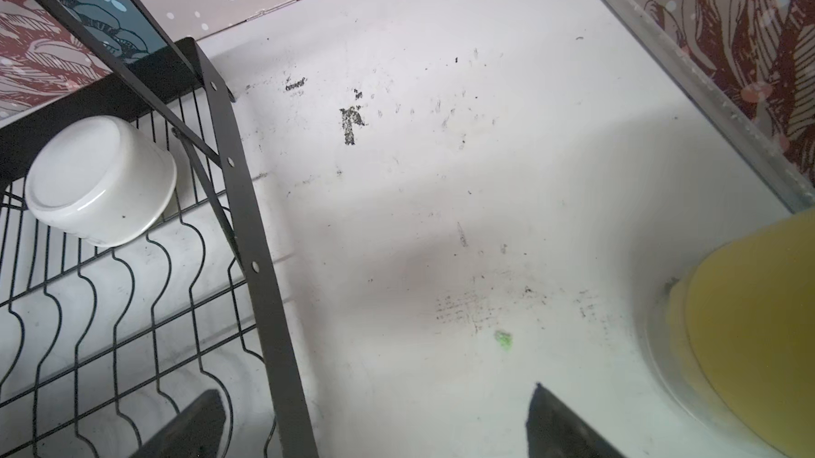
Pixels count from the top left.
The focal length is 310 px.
the white bowl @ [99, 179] side-to-side offset from the gripper axis	8.7 inches left
fingertip plane to the white bowl	7.1 inches
the white bowl vertical misalignment, end effector frame	0.3 inches up
